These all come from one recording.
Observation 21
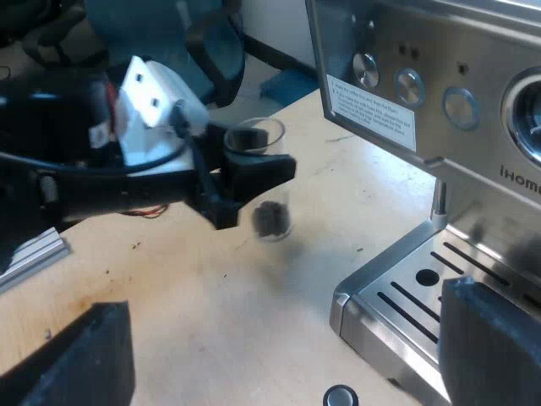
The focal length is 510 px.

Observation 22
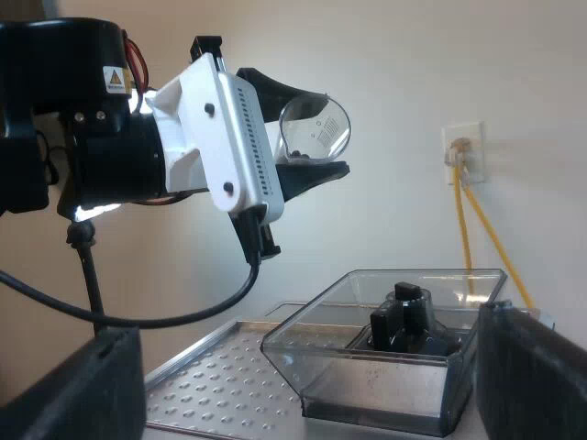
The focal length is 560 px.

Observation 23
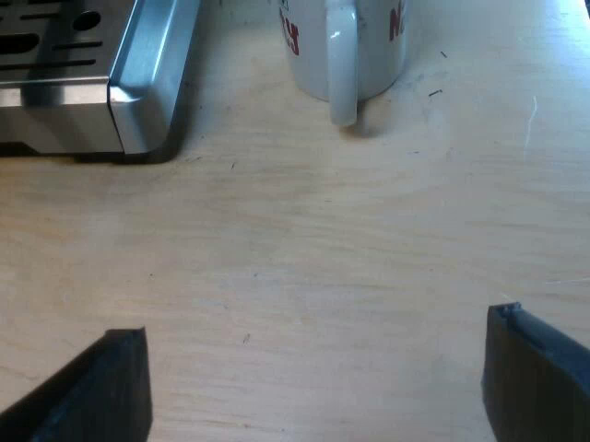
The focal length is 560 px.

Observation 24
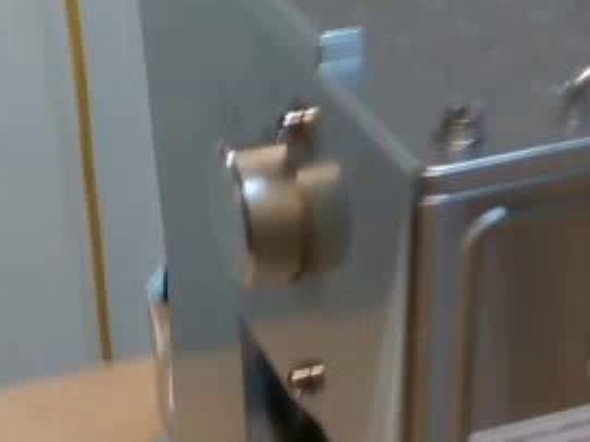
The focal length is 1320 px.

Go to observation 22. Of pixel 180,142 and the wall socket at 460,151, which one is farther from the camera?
the wall socket at 460,151

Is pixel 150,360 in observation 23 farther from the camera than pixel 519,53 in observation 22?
no

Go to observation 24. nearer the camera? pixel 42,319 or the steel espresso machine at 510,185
the steel espresso machine at 510,185

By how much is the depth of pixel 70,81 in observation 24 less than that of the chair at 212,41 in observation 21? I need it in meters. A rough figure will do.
0.21 metres

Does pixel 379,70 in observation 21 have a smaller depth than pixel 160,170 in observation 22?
yes

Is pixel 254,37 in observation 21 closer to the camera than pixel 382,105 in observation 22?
no

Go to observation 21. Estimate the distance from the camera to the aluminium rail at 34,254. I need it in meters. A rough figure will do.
0.63 metres

